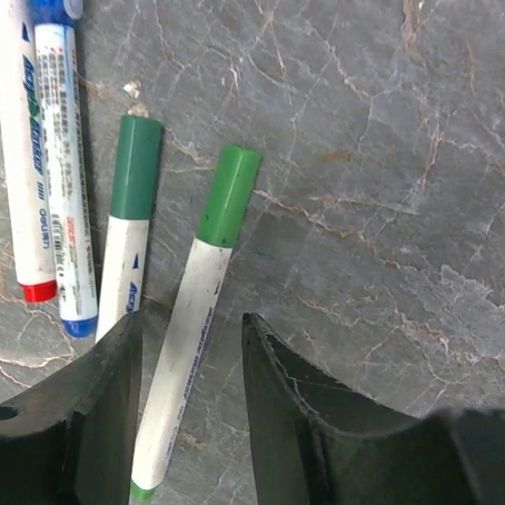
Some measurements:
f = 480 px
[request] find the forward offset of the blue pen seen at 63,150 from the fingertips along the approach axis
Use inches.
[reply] 1.3 inches
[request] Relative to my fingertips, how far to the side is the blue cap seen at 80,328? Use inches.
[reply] left by 1.4 inches
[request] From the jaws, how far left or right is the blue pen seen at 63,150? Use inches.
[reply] left by 1.5 inches
